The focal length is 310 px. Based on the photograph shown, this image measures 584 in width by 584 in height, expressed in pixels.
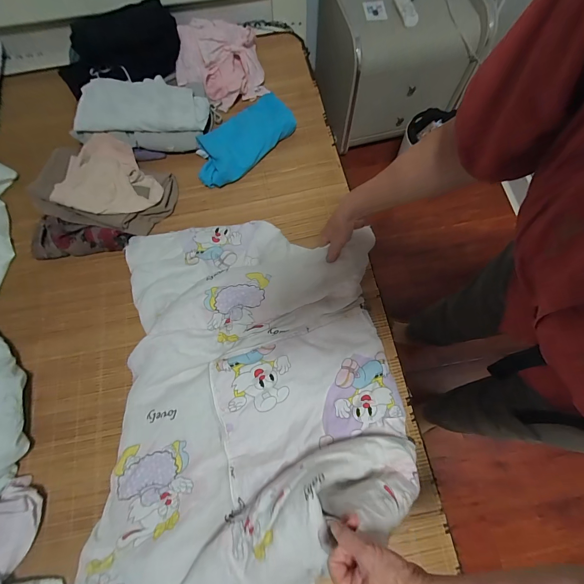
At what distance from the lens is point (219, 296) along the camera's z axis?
680mm

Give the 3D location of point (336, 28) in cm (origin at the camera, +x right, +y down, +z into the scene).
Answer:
(16.0, -94.7, 112.0)

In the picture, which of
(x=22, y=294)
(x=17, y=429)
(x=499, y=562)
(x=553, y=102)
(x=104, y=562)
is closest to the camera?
(x=553, y=102)

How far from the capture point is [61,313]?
0.749 m

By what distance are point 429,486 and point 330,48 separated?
56.18 inches

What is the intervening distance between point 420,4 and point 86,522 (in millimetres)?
1647

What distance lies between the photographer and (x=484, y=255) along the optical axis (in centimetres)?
118.7

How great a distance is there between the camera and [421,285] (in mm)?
1157

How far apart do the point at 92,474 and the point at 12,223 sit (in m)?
0.653

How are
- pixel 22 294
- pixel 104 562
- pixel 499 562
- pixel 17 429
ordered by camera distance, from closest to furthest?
pixel 104 562, pixel 17 429, pixel 22 294, pixel 499 562

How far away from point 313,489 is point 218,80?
1190 millimetres

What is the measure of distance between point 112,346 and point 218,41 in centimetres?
101.0

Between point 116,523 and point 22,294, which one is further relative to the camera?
point 22,294

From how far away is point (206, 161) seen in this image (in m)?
0.872

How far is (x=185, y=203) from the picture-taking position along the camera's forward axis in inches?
33.44

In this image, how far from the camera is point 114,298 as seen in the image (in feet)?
2.530

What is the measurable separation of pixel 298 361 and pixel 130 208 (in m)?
0.558

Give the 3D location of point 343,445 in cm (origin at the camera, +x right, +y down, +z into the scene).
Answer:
(9.2, 27.1, 55.0)

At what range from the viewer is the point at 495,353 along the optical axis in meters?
1.004

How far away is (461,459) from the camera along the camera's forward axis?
968mm

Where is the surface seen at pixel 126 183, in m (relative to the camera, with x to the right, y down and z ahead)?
(-0.429, -0.281, 0.808)

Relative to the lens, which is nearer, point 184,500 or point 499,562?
point 184,500

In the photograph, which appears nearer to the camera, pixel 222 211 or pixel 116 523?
pixel 116 523
